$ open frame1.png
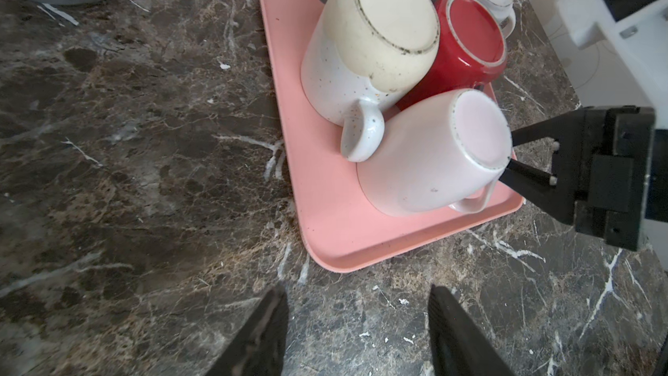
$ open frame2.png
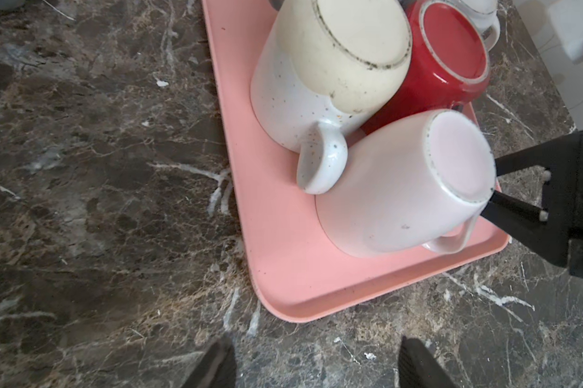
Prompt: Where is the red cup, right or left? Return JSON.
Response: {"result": "right"}

